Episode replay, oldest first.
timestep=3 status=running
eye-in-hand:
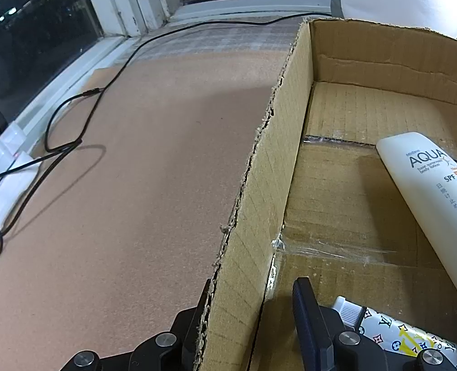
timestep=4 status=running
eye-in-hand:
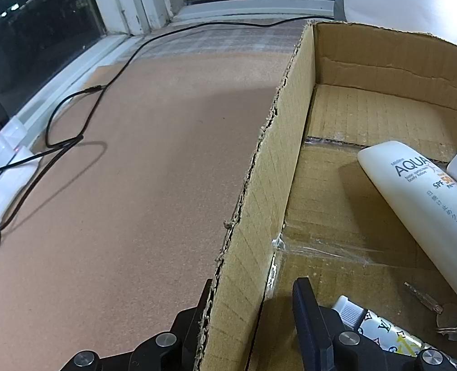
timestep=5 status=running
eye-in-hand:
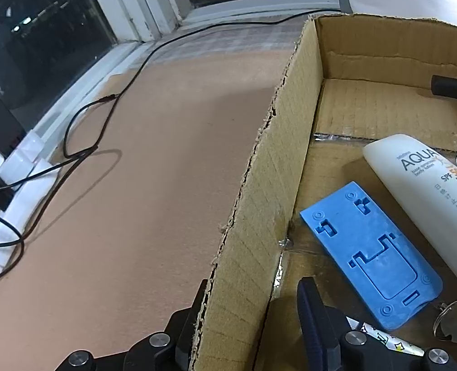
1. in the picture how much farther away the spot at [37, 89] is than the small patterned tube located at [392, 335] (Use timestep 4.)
24.0 cm
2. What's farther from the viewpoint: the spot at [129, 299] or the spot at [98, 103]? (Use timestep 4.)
the spot at [98, 103]
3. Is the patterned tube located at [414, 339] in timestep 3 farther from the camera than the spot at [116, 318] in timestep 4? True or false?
false
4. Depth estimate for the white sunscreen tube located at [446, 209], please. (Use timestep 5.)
9.8 cm
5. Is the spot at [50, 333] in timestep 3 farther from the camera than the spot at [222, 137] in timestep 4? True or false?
false
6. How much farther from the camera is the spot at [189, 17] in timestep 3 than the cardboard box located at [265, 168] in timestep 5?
32.4 cm
